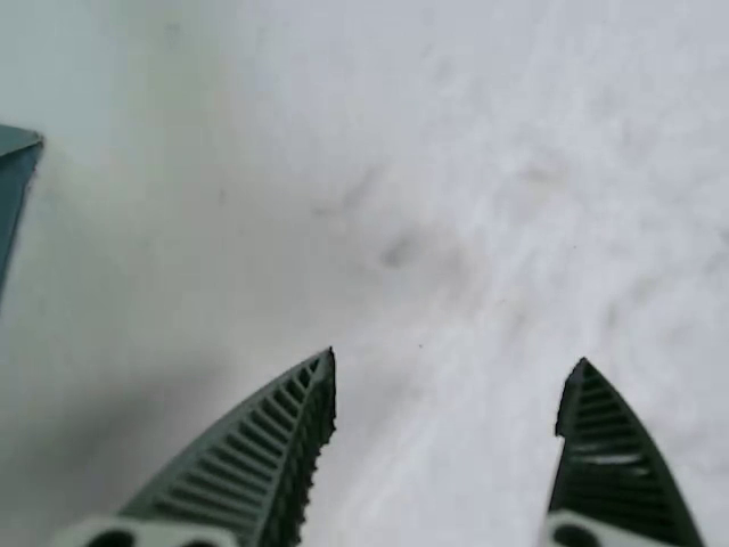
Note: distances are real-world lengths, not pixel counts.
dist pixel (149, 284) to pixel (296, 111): 6.6 cm.
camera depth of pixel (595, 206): 14.7 cm.
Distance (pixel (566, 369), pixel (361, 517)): 7.0 cm.
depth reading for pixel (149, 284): 15.0 cm.
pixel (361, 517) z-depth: 14.5 cm.
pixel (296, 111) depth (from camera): 15.1 cm.
